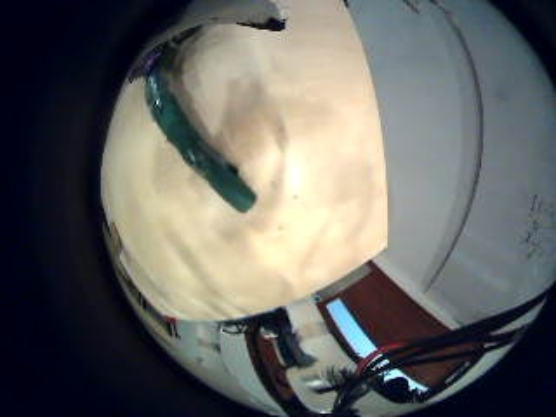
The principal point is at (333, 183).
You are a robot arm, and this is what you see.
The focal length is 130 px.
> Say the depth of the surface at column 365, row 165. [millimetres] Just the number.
264
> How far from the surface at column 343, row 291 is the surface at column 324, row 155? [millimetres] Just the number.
1902
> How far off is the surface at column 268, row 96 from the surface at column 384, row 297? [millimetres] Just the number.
1798
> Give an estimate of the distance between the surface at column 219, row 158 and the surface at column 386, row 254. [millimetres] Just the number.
1733
